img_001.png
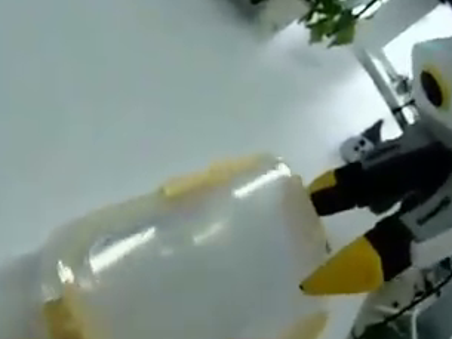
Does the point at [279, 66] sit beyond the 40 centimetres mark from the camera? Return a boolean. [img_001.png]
true
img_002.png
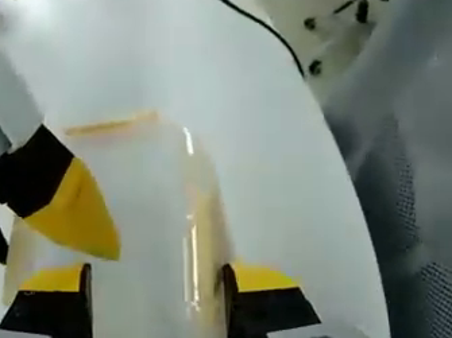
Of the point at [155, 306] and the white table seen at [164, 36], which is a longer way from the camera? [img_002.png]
white table seen at [164, 36]
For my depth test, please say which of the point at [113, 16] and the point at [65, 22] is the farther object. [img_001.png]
point at [113, 16]
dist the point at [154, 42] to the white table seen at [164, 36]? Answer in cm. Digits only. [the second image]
1.5
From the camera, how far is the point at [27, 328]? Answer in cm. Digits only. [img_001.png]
12.7
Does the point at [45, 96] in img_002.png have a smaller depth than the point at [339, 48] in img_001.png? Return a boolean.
true
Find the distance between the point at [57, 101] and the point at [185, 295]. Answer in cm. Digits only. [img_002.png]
25.6
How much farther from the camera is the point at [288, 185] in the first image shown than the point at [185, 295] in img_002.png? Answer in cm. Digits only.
3.1
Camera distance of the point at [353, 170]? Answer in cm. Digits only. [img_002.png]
23.0
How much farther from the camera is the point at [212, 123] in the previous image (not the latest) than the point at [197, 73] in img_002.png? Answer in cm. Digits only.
4.6
